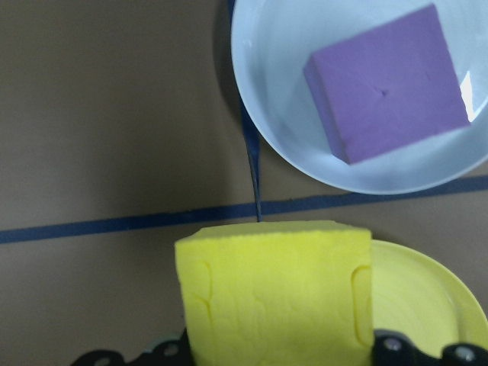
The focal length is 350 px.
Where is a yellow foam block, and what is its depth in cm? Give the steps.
Position in the image: (277, 293)
Opposite edges: (183, 297), (370, 292)
Span in the image = √((370 - 183)² + (297 - 292)²) = 187 px
Real span ≈ 6.1 cm
Depth = focal length × real span / span in the image = 350 × 6.1 / 187 = 11.4 cm
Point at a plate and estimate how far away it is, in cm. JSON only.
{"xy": [275, 36], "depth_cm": 22.7}
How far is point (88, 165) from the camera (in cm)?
25.4
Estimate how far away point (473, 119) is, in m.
0.229
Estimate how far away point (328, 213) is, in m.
0.247
